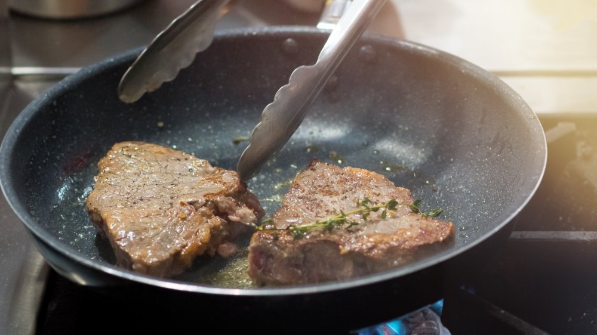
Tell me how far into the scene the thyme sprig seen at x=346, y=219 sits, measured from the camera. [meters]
0.480 meters.

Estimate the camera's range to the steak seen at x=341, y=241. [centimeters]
46.8 centimeters.

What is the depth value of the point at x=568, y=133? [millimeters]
631 millimeters.

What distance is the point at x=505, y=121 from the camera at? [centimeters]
56.1 centimeters.

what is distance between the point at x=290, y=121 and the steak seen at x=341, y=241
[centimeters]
9.9 centimeters.

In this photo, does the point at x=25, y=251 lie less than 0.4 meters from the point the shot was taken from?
No.

